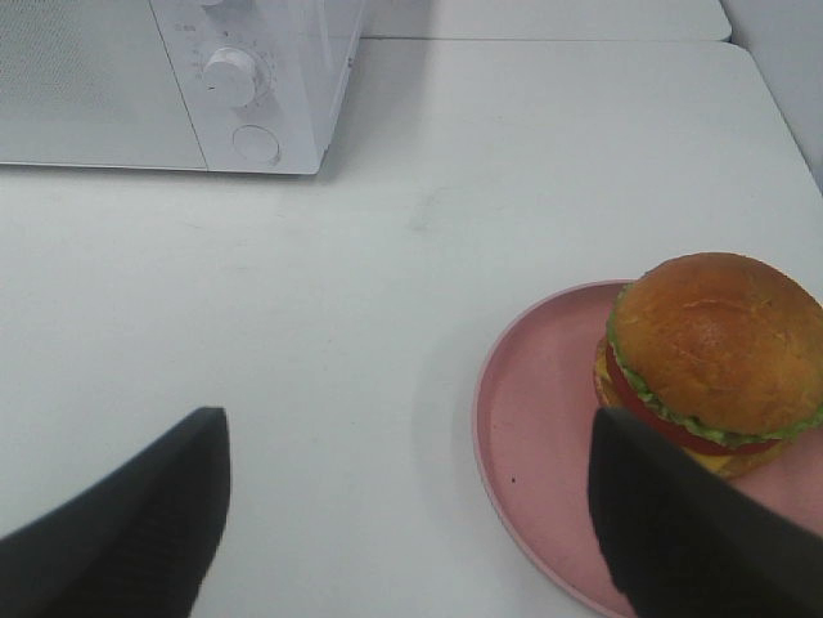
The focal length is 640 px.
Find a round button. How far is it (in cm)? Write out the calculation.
Location: (252, 140)
Edge pixels: (234, 144), (278, 144)
Span in pixels = 278 − 234 = 44 px
Actual span ≈ 3.5 cm
Distance from the camera = focal length × actual span ÷ span in pixels = 640 × 3.5 ÷ 44 = 50.9 cm
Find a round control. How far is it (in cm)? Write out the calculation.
Location: (233, 74)
Edge pixels: (203, 77), (265, 77)
Span in pixels = 265 − 203 = 62 px
Actual span ≈ 4.2 cm
Distance from the camera = focal length × actual span ÷ span in pixels = 640 × 4.2 ÷ 62 = 43.4 cm
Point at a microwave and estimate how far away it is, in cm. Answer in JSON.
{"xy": [158, 84], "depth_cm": 47.5}
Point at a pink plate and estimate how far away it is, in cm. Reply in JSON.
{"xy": [535, 402], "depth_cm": 39.5}
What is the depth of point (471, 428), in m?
0.392
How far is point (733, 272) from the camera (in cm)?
31.9
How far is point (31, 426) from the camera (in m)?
0.399
